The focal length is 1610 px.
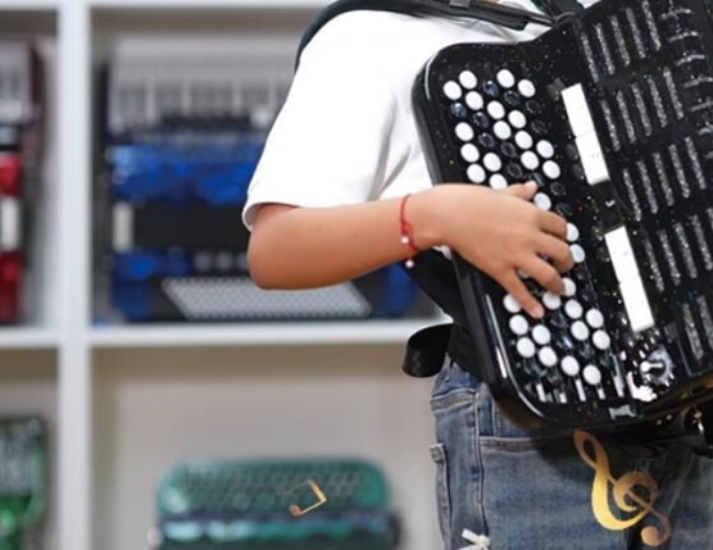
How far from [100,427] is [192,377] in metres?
0.17

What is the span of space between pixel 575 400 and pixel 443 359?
0.55 feet

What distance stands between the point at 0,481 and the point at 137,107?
60 centimetres

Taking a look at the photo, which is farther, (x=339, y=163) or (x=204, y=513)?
(x=204, y=513)

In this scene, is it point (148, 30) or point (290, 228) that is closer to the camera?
point (290, 228)

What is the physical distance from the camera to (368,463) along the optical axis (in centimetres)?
243

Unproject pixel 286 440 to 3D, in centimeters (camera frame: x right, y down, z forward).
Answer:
(-11, 27, 260)

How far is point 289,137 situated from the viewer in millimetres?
1183

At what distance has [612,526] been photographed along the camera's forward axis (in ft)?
3.90

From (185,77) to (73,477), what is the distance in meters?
0.61

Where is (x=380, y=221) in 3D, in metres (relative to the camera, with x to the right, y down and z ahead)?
(0.02, -0.04, 1.12)

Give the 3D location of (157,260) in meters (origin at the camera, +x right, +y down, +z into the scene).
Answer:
(-0.29, -0.02, 2.33)

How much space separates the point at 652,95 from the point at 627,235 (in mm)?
102

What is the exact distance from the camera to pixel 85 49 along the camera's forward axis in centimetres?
229

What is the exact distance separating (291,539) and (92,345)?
1.32ft

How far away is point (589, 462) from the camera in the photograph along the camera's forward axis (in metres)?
1.18

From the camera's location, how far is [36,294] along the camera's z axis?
2581 mm

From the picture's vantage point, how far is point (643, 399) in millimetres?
1099

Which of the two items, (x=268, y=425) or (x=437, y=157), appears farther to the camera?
(x=268, y=425)

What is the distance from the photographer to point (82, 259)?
90.5 inches

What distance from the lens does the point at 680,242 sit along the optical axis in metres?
1.11
